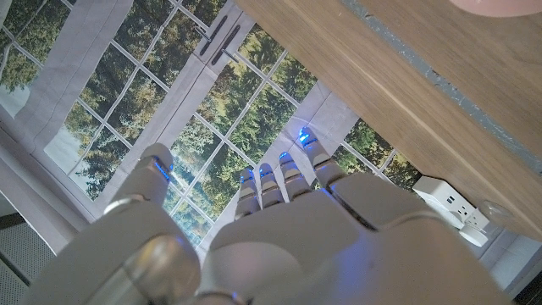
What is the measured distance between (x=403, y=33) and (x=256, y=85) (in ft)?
1.168

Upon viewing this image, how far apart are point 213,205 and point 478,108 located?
21.44 inches

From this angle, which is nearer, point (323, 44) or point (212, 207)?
point (323, 44)

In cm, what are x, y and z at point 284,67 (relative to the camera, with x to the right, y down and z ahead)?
(4.8, -22.6, 52.1)

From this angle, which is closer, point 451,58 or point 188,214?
point 451,58

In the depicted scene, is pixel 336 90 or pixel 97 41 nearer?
pixel 336 90

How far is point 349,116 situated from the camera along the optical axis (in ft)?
1.675

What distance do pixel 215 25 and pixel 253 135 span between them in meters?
0.303

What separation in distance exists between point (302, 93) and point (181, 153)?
377 millimetres

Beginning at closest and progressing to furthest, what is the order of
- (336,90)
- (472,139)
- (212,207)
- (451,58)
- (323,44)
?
(451,58) → (472,139) → (323,44) → (336,90) → (212,207)

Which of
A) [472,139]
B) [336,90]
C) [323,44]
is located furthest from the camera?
[336,90]

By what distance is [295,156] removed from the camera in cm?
51.9

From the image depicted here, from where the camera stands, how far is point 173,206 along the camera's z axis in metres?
0.551

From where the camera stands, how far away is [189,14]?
0.538 meters

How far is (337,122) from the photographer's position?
0.513m

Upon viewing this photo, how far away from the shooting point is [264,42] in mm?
521

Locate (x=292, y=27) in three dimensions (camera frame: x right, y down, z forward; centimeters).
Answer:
(5.5, -25.4, 40.5)

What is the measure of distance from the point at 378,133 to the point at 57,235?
956 mm

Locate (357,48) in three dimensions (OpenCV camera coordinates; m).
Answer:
(0.150, -0.163, 0.312)

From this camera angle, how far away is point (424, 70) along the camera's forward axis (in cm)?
25.2

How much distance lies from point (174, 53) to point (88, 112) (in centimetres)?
31.5

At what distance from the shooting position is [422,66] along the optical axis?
251 mm

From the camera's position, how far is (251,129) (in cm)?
53.0
